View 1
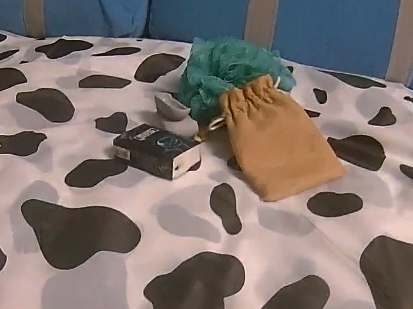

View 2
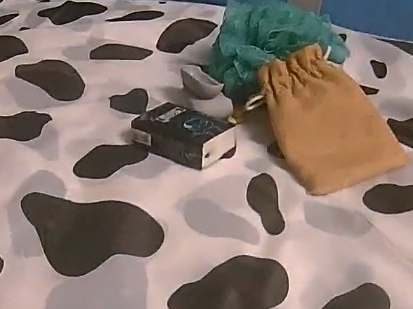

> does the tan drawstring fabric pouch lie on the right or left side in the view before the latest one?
right
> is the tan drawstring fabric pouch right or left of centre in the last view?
right
